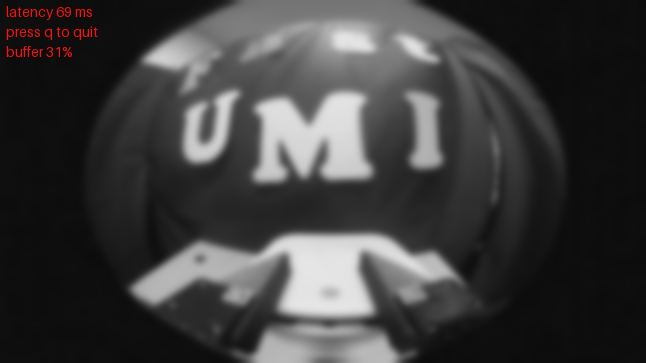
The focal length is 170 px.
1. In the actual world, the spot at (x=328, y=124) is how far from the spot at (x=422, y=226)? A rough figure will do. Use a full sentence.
The distance from the spot at (x=328, y=124) to the spot at (x=422, y=226) is 0.51 meters.
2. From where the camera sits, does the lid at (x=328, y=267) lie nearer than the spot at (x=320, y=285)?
no
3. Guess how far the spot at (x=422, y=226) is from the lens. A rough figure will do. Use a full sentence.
From where the picture was taken, the spot at (x=422, y=226) is about 0.50 meters away.
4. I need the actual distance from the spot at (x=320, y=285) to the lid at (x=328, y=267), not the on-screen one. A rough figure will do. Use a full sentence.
Measured point to point, the spot at (x=320, y=285) and the lid at (x=328, y=267) are 0.03 meters apart.
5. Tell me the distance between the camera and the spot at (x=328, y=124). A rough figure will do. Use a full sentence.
From where the picture was taken, the spot at (x=328, y=124) is about 0.40 meters away.
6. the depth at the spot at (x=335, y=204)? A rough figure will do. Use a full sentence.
From where the picture was taken, the spot at (x=335, y=204) is about 0.47 meters away.
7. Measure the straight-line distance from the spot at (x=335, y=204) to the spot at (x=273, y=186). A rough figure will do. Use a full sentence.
The spot at (x=335, y=204) and the spot at (x=273, y=186) sit about 0.19 meters from each other.
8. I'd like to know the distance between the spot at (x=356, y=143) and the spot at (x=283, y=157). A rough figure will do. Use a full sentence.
The Euclidean distance from the spot at (x=356, y=143) to the spot at (x=283, y=157) measures 0.20 meters.
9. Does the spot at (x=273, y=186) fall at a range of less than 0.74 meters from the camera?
yes
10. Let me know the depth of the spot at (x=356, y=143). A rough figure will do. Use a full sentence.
The spot at (x=356, y=143) is at a depth of 0.41 meters.
